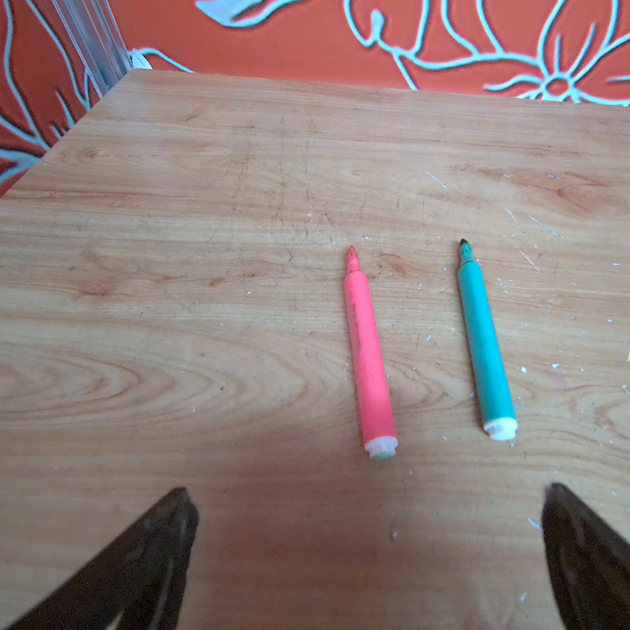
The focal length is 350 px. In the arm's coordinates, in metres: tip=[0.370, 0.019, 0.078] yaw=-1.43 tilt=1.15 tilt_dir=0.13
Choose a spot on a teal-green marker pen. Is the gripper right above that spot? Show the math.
Teal-green marker pen: pixel (485, 355)
Going straight down, the gripper lands at: (357, 544)
Error right in the picture ≈ 0.068 m
Error up in the picture ≈ 0.077 m
Picture right, in the arm's axes = (cos(yaw), sin(yaw)) = (cos(-1.43), sin(-1.43)) = (0.140, -0.990)
Picture up, in the arm's axes = (-sin(yaw), cos(yaw)) = (0.990, 0.140)
Move = error right * picture right + error up * picture up = 0.068 * (0.140, -0.990) + 0.077 * (0.990, 0.140) = (0.086, -0.057) m
Goal = tip + move = (0.370, 0.019) + (0.086, -0.057) = (0.456, -0.038) m
Length of the move = sqrt(0.086^2 + (-0.057)^2) = 0.103 m
Lined up (within 0.02 m)? 0.103 >= 0.02, so no
